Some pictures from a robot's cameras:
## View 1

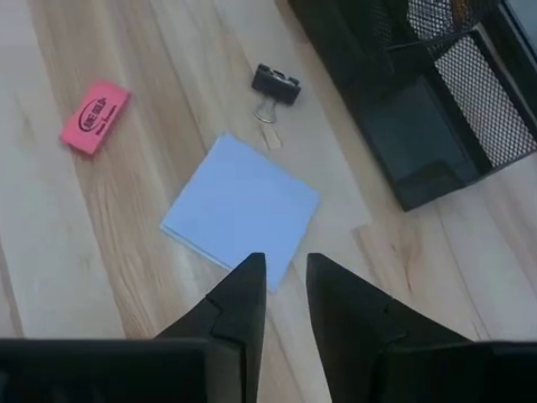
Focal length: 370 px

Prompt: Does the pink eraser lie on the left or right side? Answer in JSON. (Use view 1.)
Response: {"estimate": "left"}

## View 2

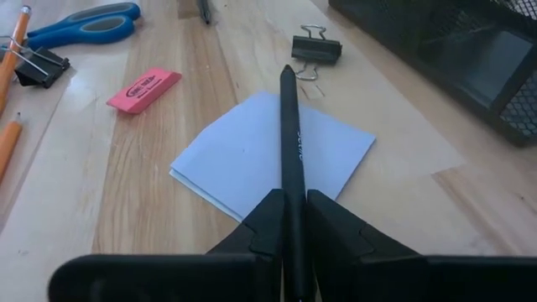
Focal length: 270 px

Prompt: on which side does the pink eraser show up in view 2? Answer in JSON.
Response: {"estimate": "left"}

